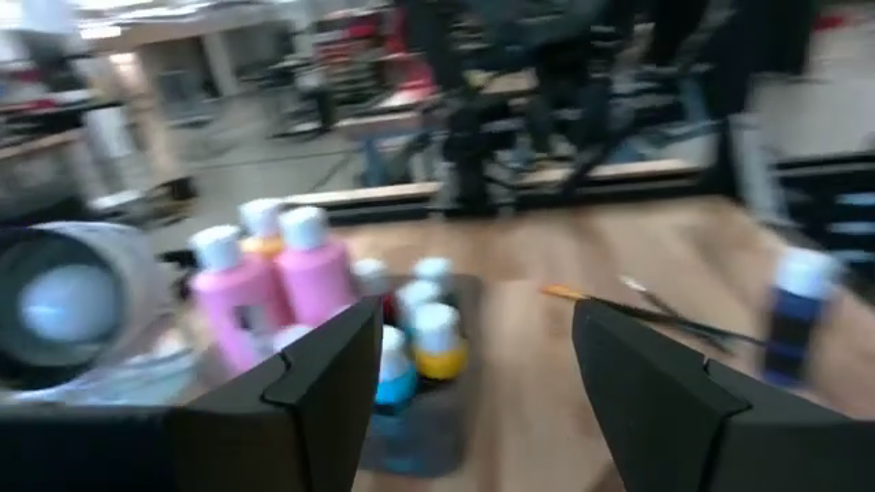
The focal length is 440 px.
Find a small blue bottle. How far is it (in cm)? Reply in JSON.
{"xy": [807, 271], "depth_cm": 27.4}
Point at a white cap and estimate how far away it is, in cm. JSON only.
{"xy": [213, 243], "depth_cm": 27.9}
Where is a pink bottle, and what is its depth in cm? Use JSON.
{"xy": [315, 258], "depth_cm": 29.7}
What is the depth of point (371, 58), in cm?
517.7
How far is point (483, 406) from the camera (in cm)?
33.7
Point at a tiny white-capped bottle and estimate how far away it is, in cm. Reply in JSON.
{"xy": [439, 342], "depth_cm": 27.3}
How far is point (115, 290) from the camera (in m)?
0.32
